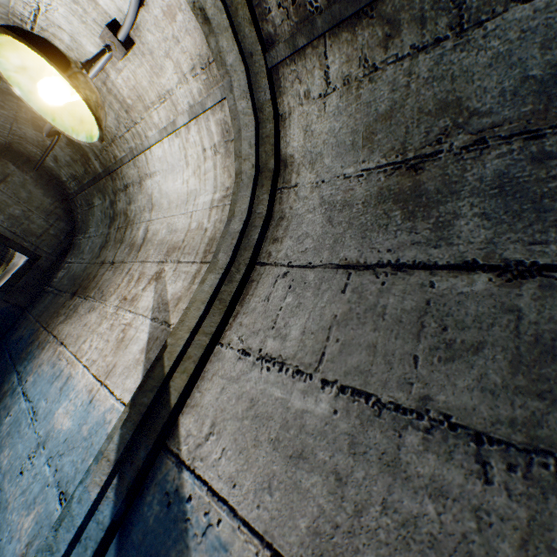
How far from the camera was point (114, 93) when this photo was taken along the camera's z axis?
1.77m

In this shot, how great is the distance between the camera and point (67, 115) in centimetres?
138

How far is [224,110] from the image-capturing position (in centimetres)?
135

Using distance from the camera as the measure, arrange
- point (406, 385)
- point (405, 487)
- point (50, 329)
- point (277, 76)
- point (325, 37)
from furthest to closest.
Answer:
point (50, 329)
point (277, 76)
point (325, 37)
point (406, 385)
point (405, 487)

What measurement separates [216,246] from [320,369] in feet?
2.78

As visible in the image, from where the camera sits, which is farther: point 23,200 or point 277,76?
point 23,200

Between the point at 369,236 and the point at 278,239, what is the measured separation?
37cm

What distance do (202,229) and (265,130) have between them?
0.60 meters

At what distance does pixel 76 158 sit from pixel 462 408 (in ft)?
11.5

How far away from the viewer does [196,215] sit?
158cm

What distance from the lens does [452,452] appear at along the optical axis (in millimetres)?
476

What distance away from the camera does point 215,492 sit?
67cm

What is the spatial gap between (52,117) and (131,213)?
977 mm

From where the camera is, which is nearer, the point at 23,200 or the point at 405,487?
the point at 405,487

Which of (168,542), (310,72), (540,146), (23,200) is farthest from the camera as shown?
(23,200)

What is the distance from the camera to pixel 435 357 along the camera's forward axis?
57cm

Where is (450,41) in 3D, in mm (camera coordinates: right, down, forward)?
(460, -634, 745)

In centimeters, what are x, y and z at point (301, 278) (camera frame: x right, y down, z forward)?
(8, 0, 91)

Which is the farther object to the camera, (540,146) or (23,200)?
(23,200)

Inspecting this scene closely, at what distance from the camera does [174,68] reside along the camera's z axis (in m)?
1.41

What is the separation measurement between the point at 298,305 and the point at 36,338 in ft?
8.34

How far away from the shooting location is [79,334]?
1.79m

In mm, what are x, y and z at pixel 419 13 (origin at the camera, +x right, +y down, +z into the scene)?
(391, -732, 770)
